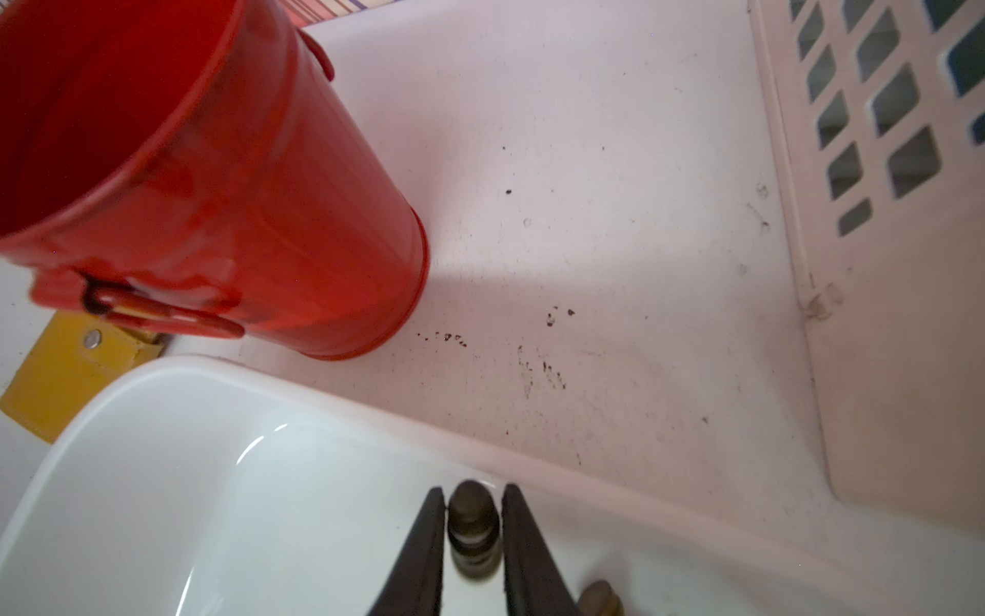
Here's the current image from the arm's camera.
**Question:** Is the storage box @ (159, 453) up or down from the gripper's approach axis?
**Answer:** down

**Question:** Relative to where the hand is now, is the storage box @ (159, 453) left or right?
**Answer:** left

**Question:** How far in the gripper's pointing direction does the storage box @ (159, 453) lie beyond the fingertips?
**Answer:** about 3.4 centimetres

